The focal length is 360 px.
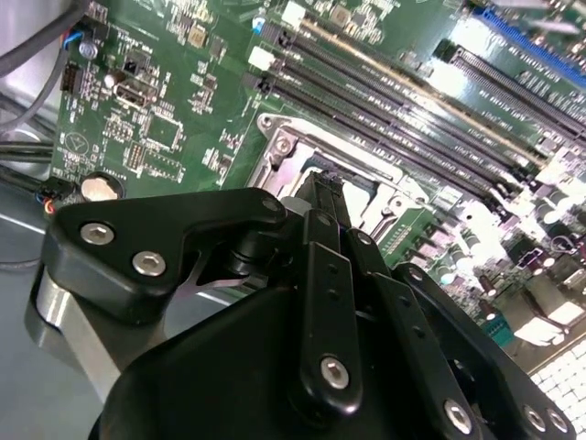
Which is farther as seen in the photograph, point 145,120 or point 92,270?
point 145,120

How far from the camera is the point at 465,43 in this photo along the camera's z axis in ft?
0.519

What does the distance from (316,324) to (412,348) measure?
2.3 centimetres

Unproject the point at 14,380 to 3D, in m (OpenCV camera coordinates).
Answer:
(-0.118, 0.069, 0.152)

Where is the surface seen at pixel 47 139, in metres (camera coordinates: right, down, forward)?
(-0.142, -0.045, 0.208)

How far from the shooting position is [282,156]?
186mm

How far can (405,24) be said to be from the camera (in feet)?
0.510

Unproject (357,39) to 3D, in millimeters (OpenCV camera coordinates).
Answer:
(29, -78, 159)

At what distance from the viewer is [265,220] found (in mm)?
107

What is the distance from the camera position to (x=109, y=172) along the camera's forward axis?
0.200 m

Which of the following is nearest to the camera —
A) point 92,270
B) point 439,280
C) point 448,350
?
point 92,270

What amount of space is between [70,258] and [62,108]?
151mm

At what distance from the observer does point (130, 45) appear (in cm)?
16.5

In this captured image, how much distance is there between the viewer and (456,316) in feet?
0.347

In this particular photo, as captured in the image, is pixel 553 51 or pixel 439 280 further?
pixel 439 280

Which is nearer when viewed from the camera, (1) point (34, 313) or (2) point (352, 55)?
(1) point (34, 313)

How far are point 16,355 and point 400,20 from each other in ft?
0.734

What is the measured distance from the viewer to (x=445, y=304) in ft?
0.360

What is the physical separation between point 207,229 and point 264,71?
9.5cm

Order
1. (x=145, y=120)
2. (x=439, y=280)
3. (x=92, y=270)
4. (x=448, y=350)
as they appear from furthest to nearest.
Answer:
(x=439, y=280) → (x=145, y=120) → (x=448, y=350) → (x=92, y=270)

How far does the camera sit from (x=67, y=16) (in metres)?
0.140

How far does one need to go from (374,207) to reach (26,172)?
212 millimetres

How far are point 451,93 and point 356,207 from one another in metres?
0.072
